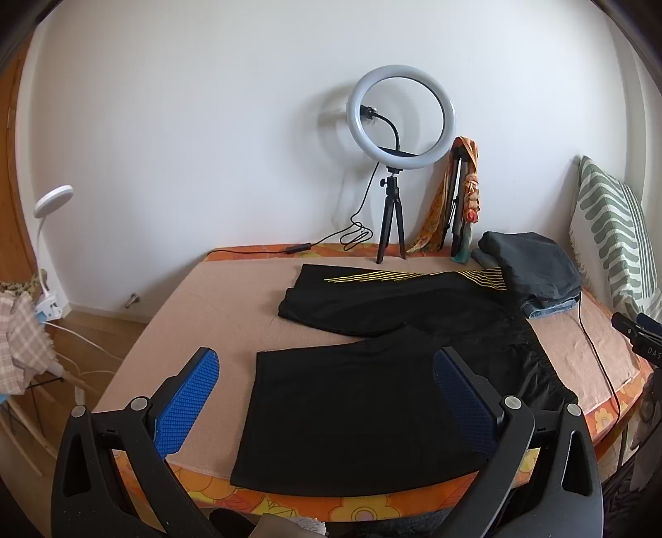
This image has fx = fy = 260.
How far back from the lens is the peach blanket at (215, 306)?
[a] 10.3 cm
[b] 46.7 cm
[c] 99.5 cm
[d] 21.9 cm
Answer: b
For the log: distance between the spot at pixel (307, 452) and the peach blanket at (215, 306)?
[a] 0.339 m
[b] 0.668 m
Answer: a
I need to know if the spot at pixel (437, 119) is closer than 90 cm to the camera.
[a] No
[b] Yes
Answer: b
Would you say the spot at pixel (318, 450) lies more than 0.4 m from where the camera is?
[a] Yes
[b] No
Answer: b
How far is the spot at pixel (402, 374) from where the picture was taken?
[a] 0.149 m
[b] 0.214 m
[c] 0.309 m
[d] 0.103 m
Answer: c
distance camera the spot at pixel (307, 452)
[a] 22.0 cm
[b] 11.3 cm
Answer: a
